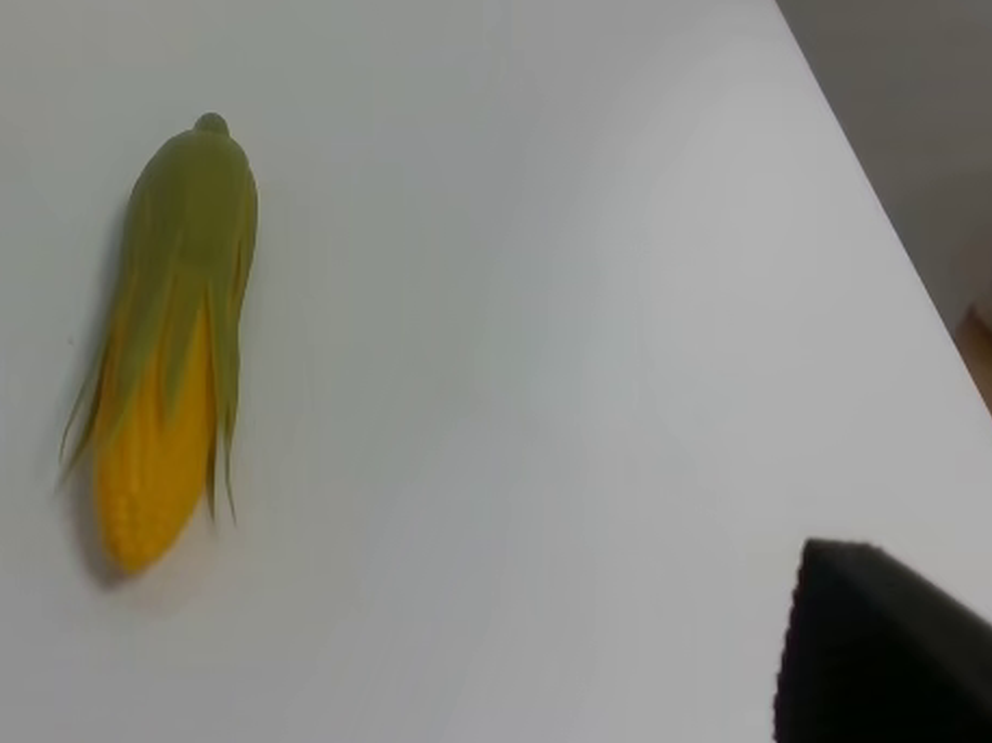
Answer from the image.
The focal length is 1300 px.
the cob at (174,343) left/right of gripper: left
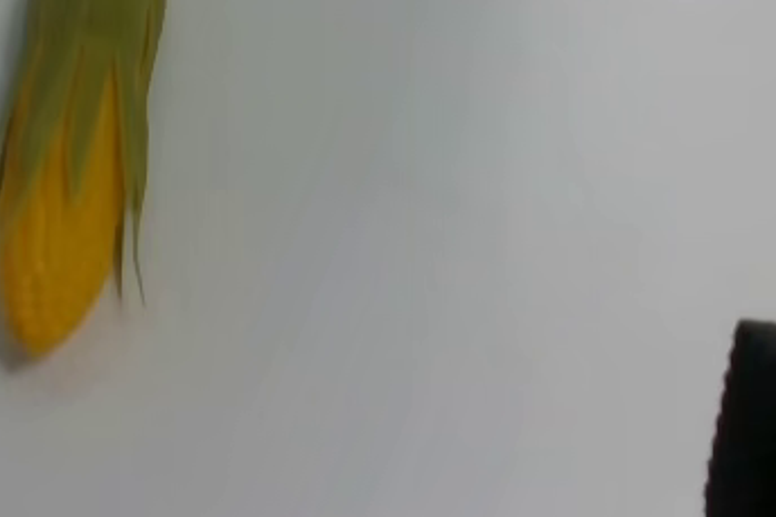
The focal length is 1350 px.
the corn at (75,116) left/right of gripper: left
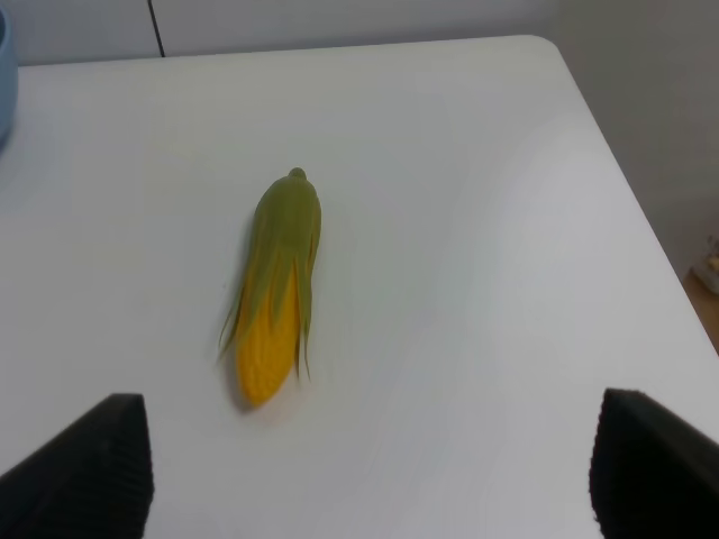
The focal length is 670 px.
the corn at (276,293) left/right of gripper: left
